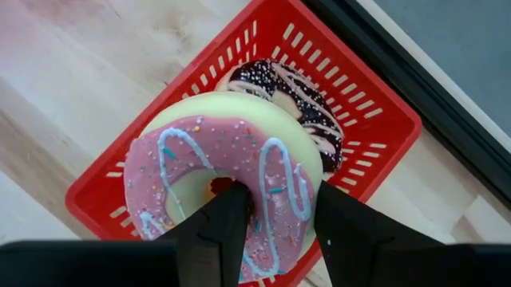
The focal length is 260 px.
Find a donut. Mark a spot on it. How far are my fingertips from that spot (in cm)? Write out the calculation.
Where the fingertips would meet: pixel (280, 189), depth ≈ 10.9 cm
Donut: pixel (265, 79), depth ≈ 14.3 cm
Ahead = object depth - fingertip depth = 14.3 - 10.9 = 3.4 cm
Right of the fingertips ≈ -0.5 cm
Down from the fingertips ≈ -5.5 cm
Total distance = sqrt(ahead^2 + right^2 + down^2) = sqrt(3.4^2 + (-0.5)^2 + (-5.5)^2) = 6.5 cm
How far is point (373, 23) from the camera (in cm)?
18.2
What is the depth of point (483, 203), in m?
0.203
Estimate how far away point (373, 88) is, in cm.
13.9
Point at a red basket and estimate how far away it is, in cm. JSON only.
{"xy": [288, 36], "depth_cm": 14.9}
